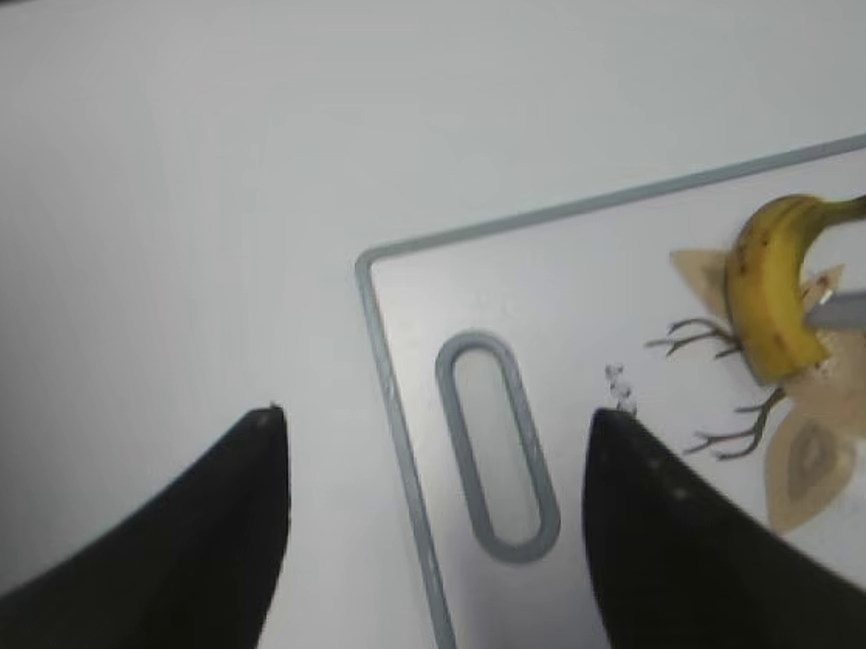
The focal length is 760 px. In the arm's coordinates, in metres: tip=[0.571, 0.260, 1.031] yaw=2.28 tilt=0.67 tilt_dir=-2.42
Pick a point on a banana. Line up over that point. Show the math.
Banana: pixel (775, 281)
Spot straight below the gripper: (429, 497)
Offset right in the image ≈ 0.156 m
Offset up in the image ≈ 0.097 m
Image right, in the arm's axes = (cos(yaw), sin(yaw)) = (cos(2.28), sin(2.28)) = (-0.651, 0.759)
Image up, in the arm's axes = (-sin(yaw), cos(yaw)) = (-0.759, -0.651)
Move = offset right × image right + offset up × image up = 0.156 × (-0.651, 0.759) + 0.097 × (-0.759, -0.651) = (-0.175, 0.055) m
Goal = tip + move = (0.571, 0.260) + (-0.175, 0.055) = (0.396, 0.315) m
Length of the move = √((-0.175)² + 0.055²) = 0.183 m
Already lined up (within 0.02 m)? 0.183 ≥ 0.02, so no
